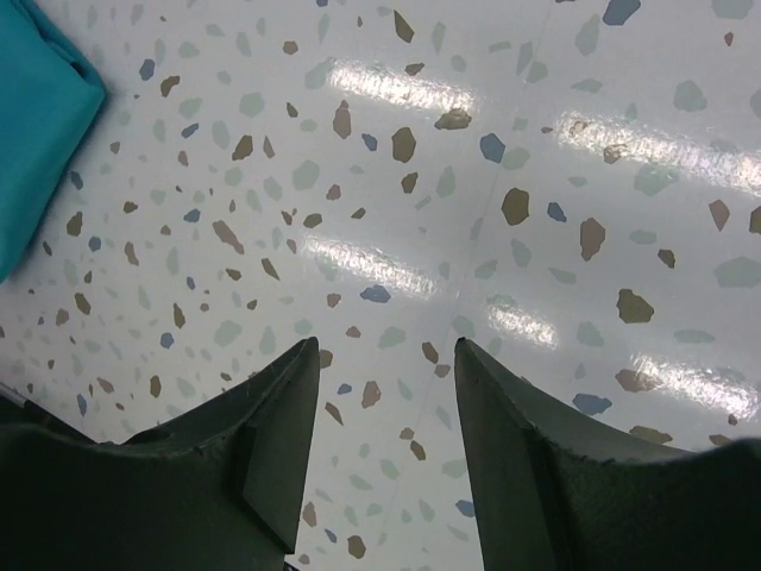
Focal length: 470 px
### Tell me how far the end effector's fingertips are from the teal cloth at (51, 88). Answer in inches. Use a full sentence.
Measured at the fingertips, my distance to the teal cloth is 13.4 inches.

